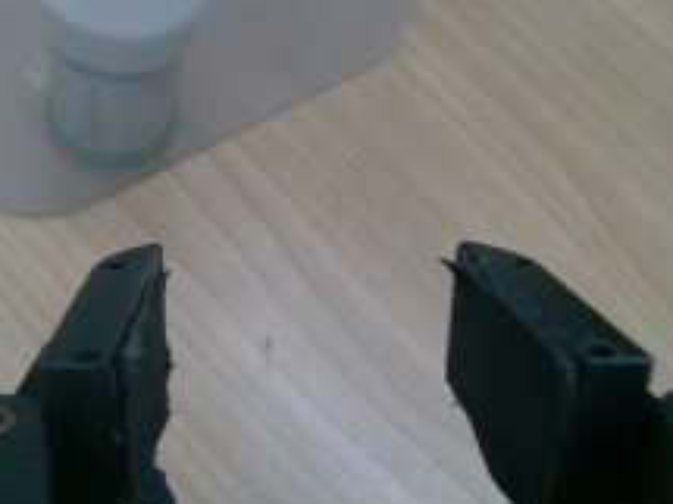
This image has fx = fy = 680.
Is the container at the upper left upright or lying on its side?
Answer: Upright
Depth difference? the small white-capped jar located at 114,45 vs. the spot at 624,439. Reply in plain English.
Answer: How much farther the small white-capped jar located at 114,45 is than the spot at 624,439 from the camera: 68 mm.
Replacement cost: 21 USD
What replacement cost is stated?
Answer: 21 USD
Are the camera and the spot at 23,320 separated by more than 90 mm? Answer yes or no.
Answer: Yes.
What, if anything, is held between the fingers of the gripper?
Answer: Nothing
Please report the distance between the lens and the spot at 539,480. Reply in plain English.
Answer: From the lens, the spot at 539,480 is about 78 mm away.
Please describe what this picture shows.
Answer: Two dark gripper fingers are spread apart above a light wood-grain surface, with a white-lidded container standing on a grey mat at the upper left.
